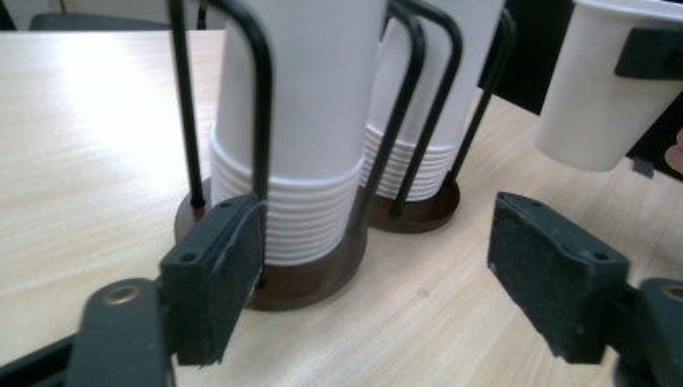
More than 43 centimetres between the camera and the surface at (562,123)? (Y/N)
N
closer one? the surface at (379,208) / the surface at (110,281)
The surface at (110,281)
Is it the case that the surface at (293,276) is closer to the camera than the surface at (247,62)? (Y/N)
N
